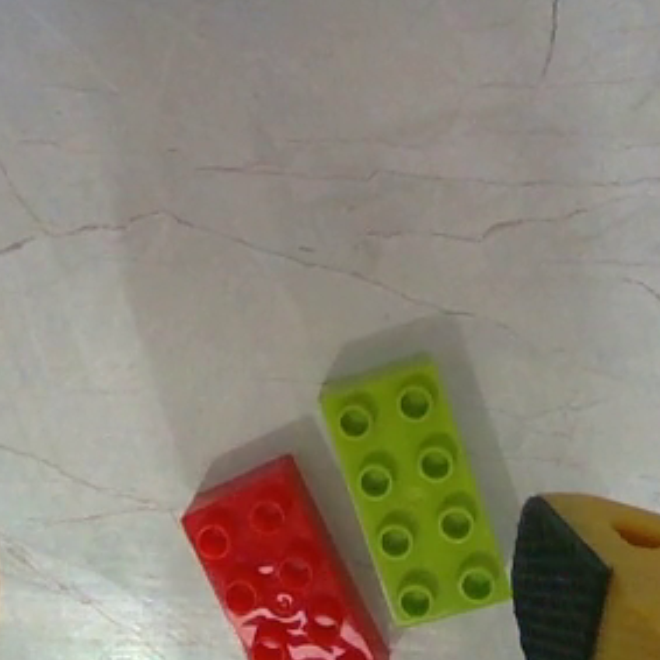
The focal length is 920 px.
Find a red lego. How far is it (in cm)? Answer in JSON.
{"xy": [290, 600], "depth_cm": 24.0}
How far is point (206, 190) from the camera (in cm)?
26.3
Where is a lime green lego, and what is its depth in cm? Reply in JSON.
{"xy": [388, 418], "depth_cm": 23.7}
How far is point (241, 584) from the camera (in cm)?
23.8
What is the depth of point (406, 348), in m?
0.255
